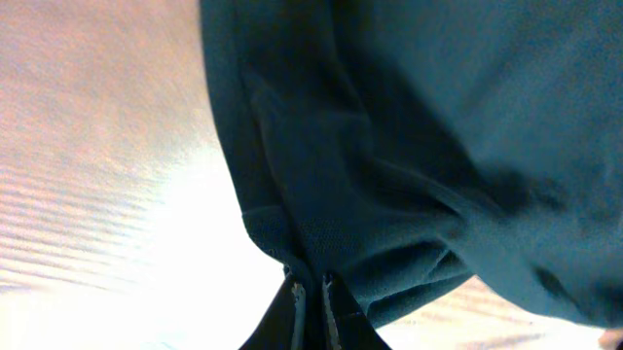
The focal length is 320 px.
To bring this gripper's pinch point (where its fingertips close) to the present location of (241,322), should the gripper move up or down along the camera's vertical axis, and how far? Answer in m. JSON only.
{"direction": "down", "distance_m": 0.064}

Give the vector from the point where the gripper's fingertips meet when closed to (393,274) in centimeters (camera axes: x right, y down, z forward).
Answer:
(5.0, 2.7, 9.7)

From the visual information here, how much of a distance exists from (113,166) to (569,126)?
29.6cm

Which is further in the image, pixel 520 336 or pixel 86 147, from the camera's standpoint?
pixel 520 336

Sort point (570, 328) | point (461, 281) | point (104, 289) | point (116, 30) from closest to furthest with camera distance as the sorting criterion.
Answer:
point (116, 30) < point (104, 289) < point (461, 281) < point (570, 328)

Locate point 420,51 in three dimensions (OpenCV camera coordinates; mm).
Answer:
(65, -76, 193)

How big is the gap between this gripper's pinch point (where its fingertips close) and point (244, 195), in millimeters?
104

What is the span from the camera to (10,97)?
6.65 inches

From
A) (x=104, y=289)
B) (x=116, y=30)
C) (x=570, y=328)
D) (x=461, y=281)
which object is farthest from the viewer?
(x=570, y=328)

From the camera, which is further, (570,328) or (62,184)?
(570,328)

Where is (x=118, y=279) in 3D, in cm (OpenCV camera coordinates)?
(-12.0, 6.4, 19.2)

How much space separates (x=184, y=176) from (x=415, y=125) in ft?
0.482

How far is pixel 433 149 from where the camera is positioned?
0.207m

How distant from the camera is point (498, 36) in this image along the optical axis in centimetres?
19.4

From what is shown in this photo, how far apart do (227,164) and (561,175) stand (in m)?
0.231

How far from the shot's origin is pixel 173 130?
183mm

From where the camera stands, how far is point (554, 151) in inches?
8.65

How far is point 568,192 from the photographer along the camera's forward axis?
225 millimetres

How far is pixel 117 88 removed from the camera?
0.175 meters

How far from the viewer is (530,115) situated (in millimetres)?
209

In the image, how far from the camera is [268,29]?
17.8 cm

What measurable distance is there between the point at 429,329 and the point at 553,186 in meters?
0.136

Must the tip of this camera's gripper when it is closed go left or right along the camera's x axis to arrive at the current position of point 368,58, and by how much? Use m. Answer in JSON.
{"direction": "right", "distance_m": 0.034}

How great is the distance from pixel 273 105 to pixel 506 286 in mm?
209

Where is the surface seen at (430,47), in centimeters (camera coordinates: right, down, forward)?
(7.2, -7.9, 19.3)

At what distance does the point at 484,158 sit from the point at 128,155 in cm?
22.6

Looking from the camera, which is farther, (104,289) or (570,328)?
(570,328)
